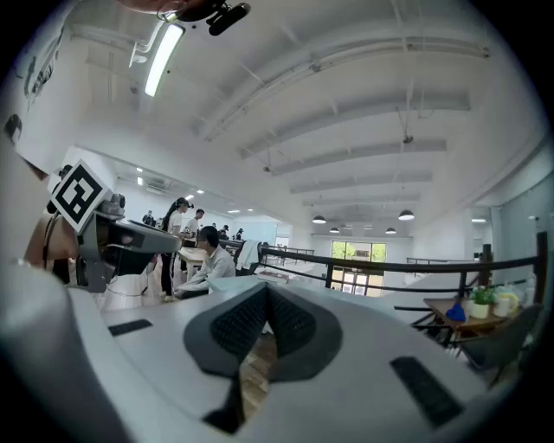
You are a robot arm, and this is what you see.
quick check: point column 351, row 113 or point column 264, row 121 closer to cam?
point column 351, row 113

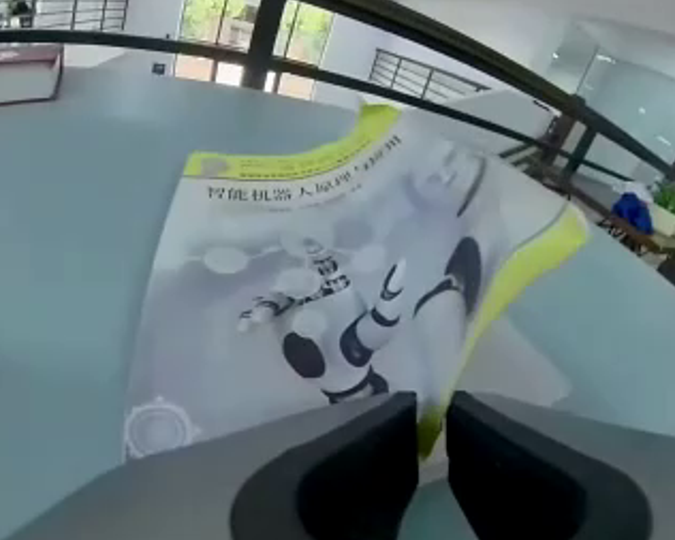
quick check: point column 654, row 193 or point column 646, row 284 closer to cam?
point column 646, row 284

